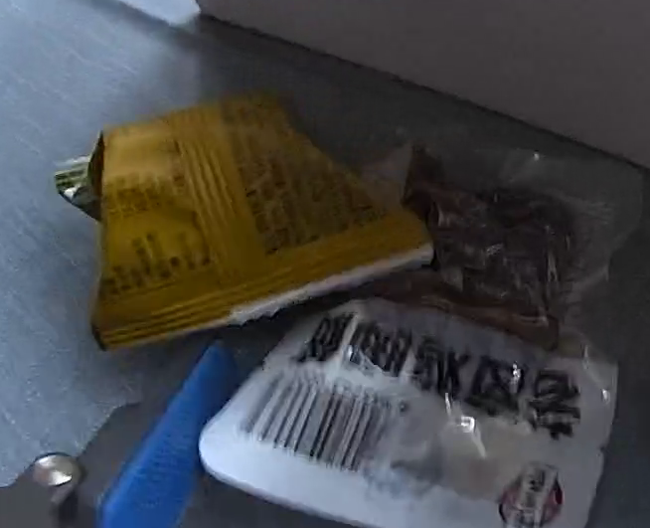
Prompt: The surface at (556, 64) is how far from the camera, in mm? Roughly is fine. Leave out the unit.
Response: 125

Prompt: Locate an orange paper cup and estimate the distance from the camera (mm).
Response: no orange paper cup visible

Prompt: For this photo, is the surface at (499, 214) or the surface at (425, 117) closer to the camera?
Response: surface at (499, 214)

